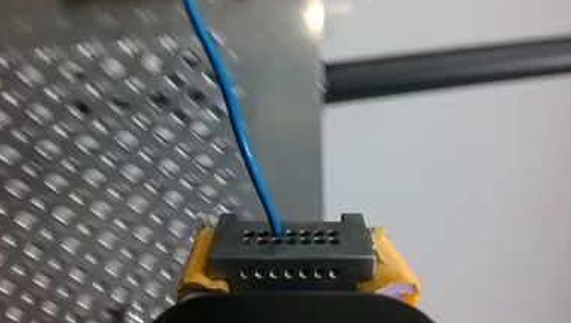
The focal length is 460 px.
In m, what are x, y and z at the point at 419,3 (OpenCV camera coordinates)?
(0.088, -0.103, 0.304)

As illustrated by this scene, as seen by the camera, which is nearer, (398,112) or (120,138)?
(120,138)

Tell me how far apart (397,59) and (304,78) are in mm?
81

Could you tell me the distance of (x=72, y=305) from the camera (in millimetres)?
275

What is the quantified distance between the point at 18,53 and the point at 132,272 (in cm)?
13.6

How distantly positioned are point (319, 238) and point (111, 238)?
0.191 m

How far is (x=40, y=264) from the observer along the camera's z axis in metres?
0.263

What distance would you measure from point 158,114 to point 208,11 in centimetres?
6.1

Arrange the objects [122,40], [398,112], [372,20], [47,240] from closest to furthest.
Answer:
[122,40], [47,240], [372,20], [398,112]

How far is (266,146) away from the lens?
27.0 cm

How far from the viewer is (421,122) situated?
0.337 m

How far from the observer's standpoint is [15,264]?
0.260m

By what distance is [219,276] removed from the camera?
0.108 m

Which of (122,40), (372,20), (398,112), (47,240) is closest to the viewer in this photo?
(122,40)

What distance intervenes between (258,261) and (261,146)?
0.166 m

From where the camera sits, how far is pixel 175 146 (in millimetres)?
259

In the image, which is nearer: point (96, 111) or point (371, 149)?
point (96, 111)

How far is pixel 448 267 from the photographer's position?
15.31 inches

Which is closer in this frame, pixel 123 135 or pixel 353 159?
pixel 123 135

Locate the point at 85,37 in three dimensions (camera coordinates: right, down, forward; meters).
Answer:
(-0.100, -0.062, 0.232)

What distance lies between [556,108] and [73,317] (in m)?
0.375

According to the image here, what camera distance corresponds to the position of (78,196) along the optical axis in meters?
0.256

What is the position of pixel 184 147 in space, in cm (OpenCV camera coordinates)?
(-5.7, -0.8, 26.0)
